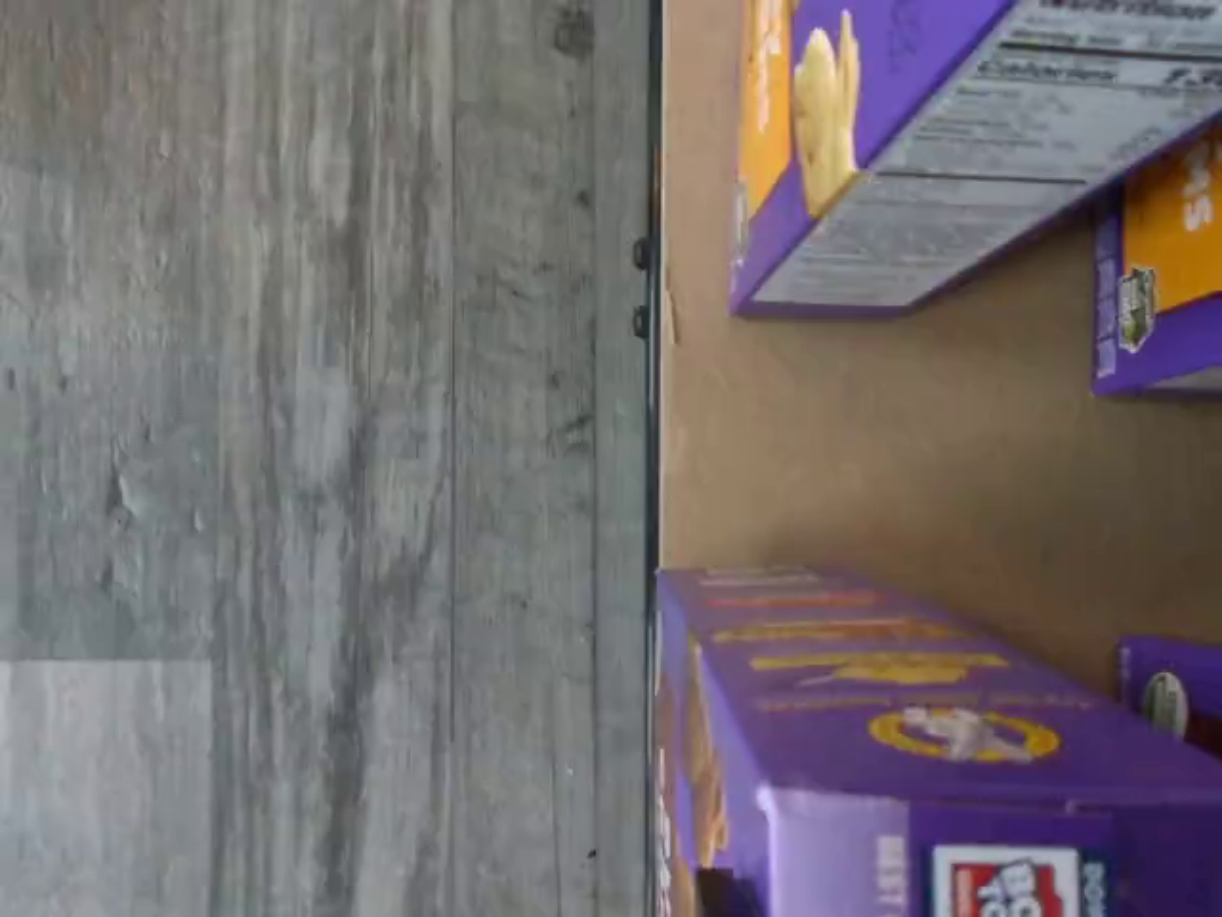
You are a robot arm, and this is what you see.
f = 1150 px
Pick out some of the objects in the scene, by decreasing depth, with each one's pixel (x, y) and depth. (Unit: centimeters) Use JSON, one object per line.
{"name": "purple cracker box", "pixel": [1175, 682], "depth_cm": 29.3}
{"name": "purple cracker box", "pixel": [1158, 319], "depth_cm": 29.1}
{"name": "purple cracker box", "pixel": [888, 149], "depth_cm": 18.2}

